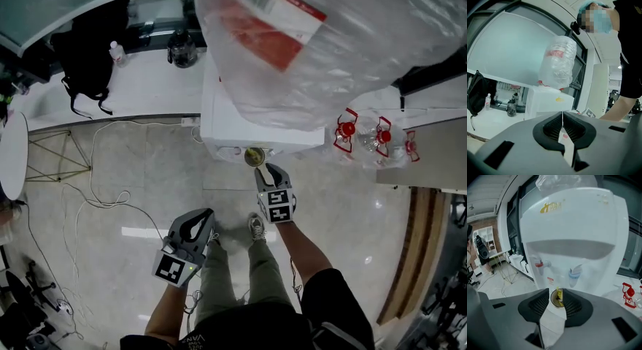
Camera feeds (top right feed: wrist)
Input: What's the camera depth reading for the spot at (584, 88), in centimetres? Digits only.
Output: 144.6
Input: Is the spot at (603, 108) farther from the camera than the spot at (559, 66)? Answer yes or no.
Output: yes
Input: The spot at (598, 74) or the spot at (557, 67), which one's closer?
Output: spot at (557, 67)
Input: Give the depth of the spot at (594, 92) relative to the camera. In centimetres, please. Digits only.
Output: 120.0
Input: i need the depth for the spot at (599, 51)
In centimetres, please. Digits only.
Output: 155.1
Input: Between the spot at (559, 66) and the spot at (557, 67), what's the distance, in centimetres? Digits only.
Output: 1.5
